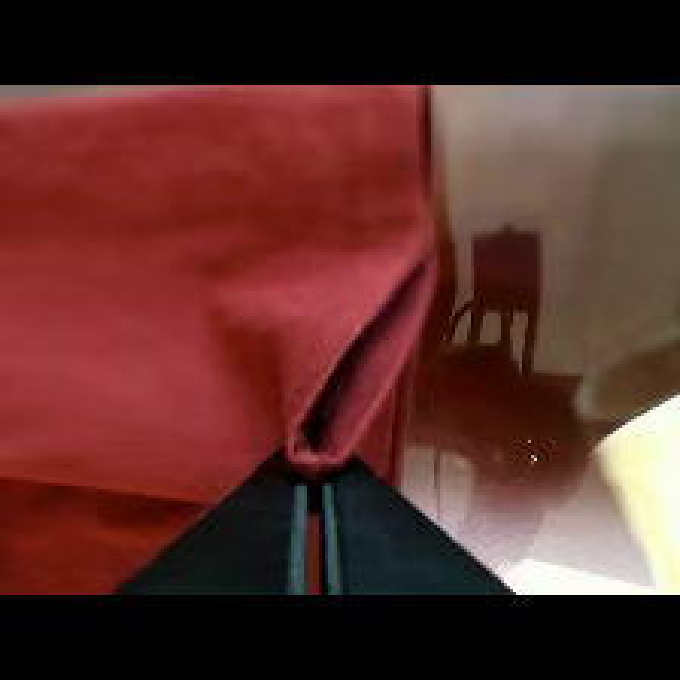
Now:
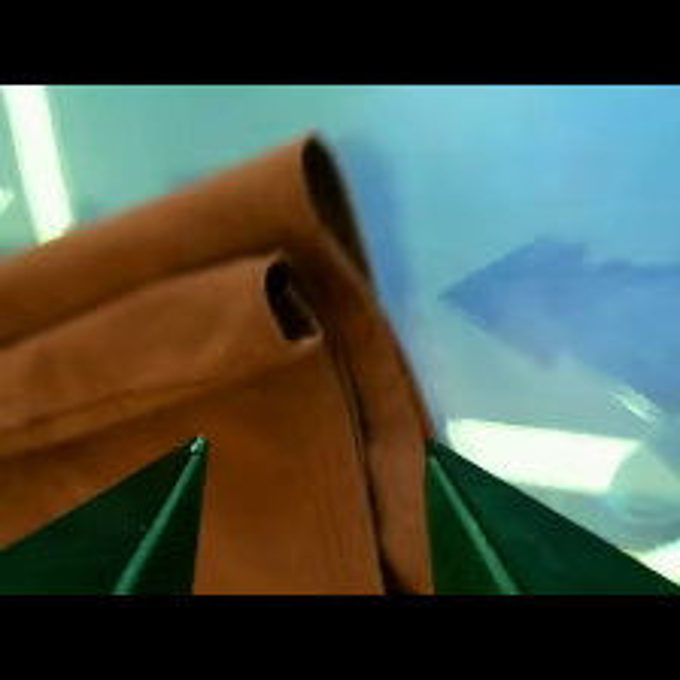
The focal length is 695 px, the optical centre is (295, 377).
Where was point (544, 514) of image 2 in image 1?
on the gripper
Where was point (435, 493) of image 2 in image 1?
on the gripper
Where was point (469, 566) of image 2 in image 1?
on the gripper
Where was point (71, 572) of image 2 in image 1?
on the gripper
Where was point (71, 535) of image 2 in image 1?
on the gripper
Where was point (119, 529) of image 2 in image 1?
on the gripper
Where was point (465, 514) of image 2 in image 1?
on the gripper
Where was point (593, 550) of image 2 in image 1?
on the gripper
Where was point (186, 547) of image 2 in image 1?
on the gripper
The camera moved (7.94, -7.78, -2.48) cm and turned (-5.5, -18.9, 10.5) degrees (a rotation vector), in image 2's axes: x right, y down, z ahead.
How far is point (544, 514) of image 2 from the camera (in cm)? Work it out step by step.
In image 1: it moves with the camera, so can't triangulate
Estimated depth: about 12.4 cm
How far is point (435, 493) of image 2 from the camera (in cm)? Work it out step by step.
In image 1: it moves with the camera, so can't triangulate
Estimated depth: about 15.3 cm
